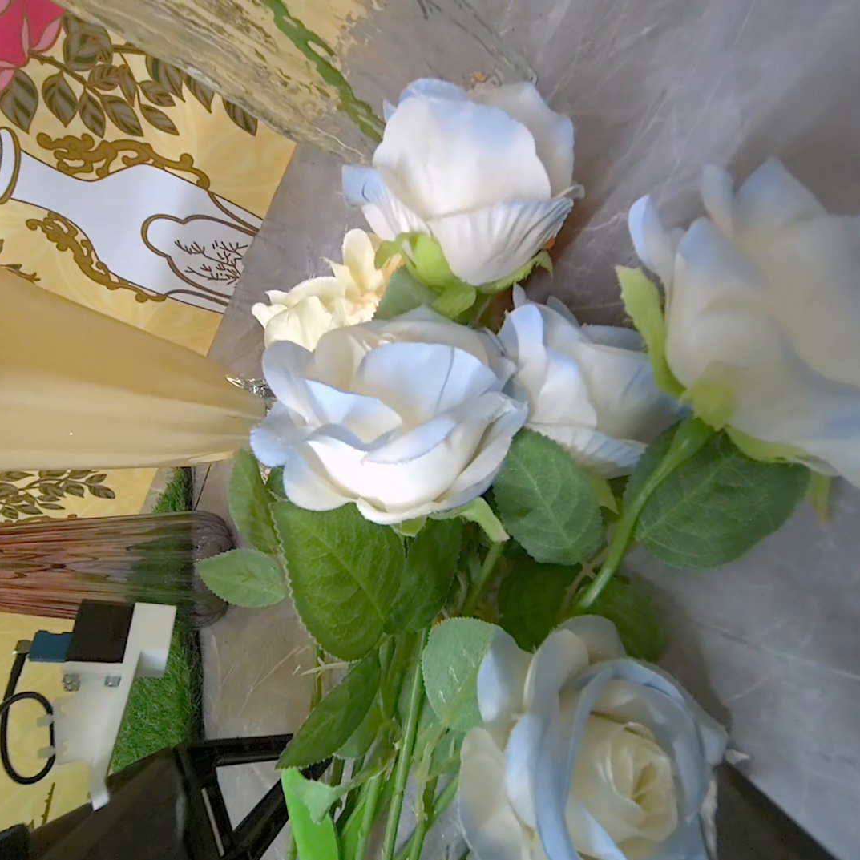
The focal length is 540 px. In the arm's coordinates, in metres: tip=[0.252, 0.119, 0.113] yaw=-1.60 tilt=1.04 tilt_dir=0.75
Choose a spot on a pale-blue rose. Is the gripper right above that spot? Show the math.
Pale-blue rose: at (595, 775)
Spot straight below the gripper: (690, 719)
Offset right in the image ~ -0.014 m
Offset up in the image ~ -0.012 m
Image right, in the arm's axes = (cos(yaw), sin(yaw)) = (cos(-1.60), sin(-1.60)) = (-0.029, -1.000)
Image up, in the arm's axes = (-sin(yaw), cos(yaw)) = (1.000, -0.029)
Move = offset right * image right + offset up * image up = -0.014 * (-0.029, -1.000) + (-0.012) * (1.000, -0.029) = (-0.012, 0.014) m
Goal = tip + move = (0.252, 0.119) + (-0.012, 0.014) = (0.240, 0.133) m
Length of the move = sqrt((-0.012)**2 + 0.014**2) = 0.018 m
Lined up (within 0.02 m)? 0.018 < 0.02, so yes
